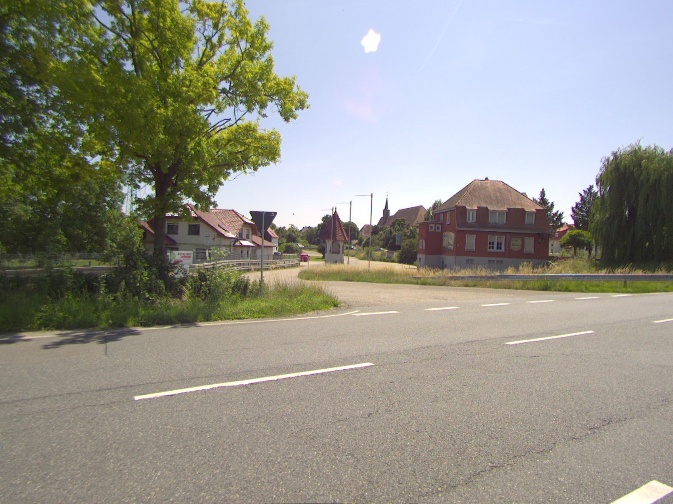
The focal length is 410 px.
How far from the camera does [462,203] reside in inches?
2287

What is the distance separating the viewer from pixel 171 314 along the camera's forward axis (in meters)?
8.58

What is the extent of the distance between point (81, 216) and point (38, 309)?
3093 centimetres

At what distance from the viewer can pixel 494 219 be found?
58.0 meters

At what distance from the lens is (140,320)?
8.17 m

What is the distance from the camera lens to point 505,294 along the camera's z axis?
15693 mm

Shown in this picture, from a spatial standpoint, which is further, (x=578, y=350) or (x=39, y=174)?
(x=39, y=174)

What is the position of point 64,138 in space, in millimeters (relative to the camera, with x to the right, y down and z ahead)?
(-6356, -2560, 9356)

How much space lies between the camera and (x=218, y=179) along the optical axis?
16341 millimetres

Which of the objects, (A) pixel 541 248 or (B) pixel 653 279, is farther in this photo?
(A) pixel 541 248

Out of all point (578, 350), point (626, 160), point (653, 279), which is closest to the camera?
point (578, 350)

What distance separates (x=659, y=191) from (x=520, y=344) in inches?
1856

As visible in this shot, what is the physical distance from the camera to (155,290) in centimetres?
1162

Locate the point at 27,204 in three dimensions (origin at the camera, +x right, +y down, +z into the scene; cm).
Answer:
(-2390, -354, 3075)

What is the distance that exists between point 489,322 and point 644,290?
13771 mm

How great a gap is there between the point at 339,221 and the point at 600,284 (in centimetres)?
2792

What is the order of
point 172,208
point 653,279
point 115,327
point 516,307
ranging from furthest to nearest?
point 653,279
point 172,208
point 516,307
point 115,327

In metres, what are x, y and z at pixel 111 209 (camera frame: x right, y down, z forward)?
(-21.19, -3.85, 37.83)

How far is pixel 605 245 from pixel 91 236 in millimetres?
54260

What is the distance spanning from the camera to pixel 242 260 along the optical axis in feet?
151

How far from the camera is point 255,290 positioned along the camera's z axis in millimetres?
13008

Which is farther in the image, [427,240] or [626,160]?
[427,240]

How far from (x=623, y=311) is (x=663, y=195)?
1627 inches
